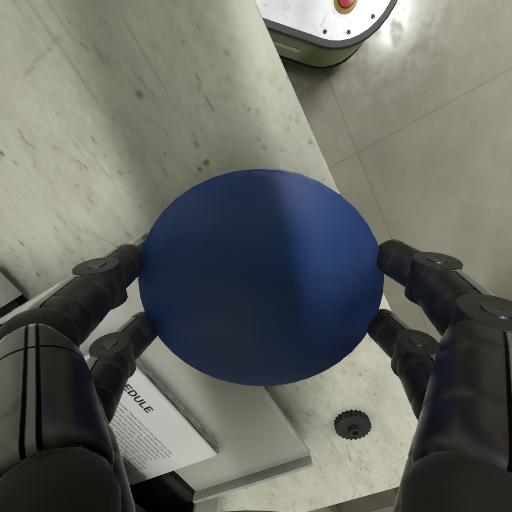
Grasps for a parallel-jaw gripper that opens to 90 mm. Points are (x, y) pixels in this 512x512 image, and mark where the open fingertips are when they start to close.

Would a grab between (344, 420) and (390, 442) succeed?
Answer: No

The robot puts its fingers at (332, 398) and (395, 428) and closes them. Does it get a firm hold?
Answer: No

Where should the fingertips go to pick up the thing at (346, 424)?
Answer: [[324, 430], [381, 418]]

